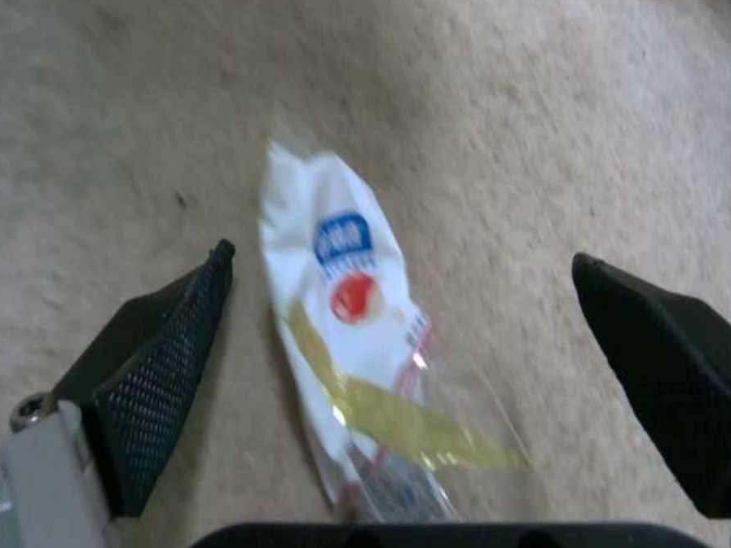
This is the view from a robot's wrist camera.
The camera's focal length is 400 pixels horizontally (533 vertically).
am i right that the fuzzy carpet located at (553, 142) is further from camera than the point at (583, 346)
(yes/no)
yes
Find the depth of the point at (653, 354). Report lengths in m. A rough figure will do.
0.09 m
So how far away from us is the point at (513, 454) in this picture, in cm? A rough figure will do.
14 cm
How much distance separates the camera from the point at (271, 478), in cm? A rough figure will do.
11 cm
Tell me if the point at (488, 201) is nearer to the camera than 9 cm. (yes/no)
no
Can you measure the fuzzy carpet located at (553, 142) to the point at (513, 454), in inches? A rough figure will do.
5 in
